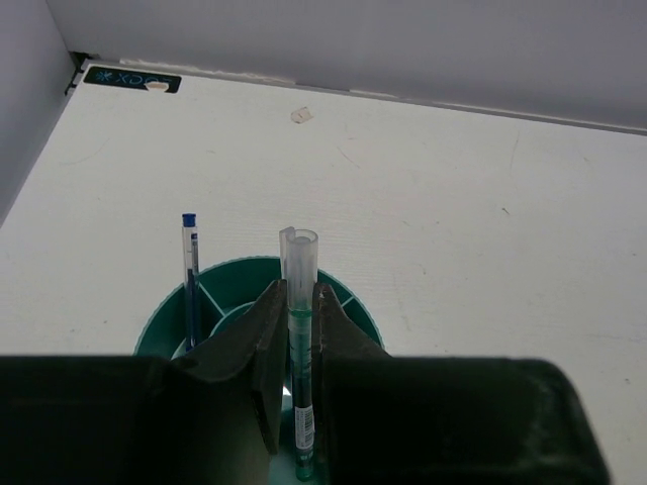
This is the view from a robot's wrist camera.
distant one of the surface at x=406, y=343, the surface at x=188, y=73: the surface at x=188, y=73
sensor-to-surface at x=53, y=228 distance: 36.4 cm
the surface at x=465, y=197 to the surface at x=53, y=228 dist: 42.6 cm
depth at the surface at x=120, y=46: 50.9 cm
